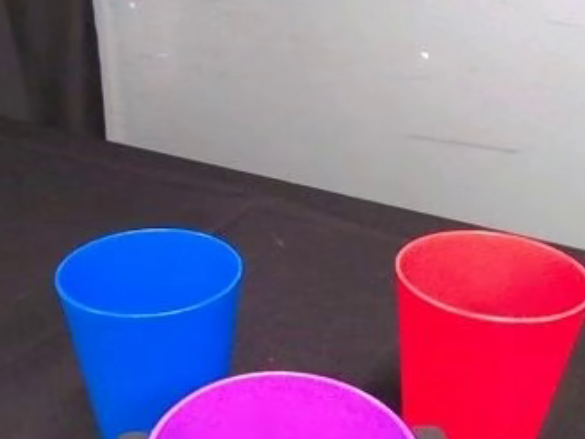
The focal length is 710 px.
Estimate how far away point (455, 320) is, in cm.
21.5
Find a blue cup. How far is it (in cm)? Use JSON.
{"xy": [150, 295], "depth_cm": 27.8}
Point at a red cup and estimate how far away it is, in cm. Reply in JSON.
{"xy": [464, 277], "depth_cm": 27.1}
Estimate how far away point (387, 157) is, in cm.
79.4
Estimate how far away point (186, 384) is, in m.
0.23
